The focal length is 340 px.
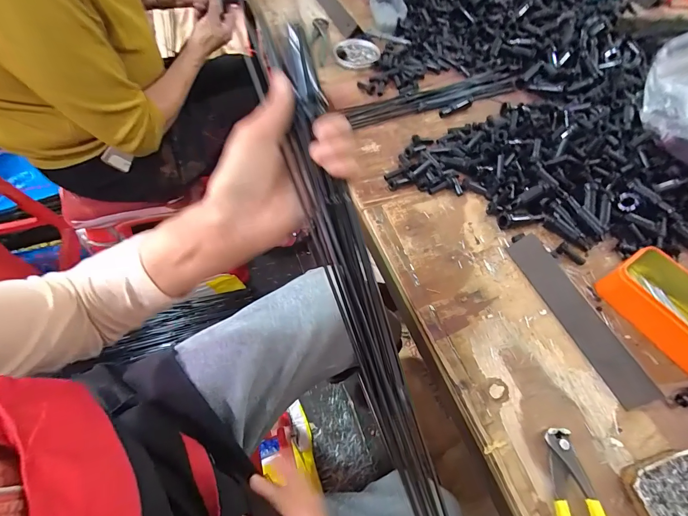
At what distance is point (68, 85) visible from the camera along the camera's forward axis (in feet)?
1.676

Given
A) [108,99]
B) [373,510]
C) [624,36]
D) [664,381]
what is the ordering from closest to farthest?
[664,381]
[373,510]
[108,99]
[624,36]

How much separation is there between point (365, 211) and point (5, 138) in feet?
2.135

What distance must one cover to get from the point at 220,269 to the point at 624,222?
0.530 metres

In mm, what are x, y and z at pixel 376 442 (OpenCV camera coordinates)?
(94, 533, 973)

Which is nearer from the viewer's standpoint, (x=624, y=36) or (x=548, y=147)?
(x=548, y=147)

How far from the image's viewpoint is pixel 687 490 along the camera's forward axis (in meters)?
0.315

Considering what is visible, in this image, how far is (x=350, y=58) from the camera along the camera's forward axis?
674 millimetres

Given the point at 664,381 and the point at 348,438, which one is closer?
the point at 664,381

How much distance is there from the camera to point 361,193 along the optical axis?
0.495 m

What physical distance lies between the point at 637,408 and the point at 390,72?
62.5 cm

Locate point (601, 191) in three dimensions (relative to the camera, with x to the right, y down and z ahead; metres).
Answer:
(0.361, -0.094, 0.472)

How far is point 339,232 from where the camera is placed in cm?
26.7

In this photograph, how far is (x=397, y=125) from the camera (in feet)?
1.911

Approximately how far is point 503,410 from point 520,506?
82 mm

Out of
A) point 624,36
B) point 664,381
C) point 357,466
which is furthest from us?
point 357,466

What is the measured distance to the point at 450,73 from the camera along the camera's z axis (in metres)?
0.660

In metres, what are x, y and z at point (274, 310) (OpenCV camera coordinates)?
(-0.096, 0.073, 0.468)

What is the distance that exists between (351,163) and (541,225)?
36.6 centimetres

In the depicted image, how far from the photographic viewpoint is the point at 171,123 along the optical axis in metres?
0.684

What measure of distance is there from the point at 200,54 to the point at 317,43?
235mm

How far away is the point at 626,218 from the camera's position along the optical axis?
18.40 inches

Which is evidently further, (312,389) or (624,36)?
(312,389)
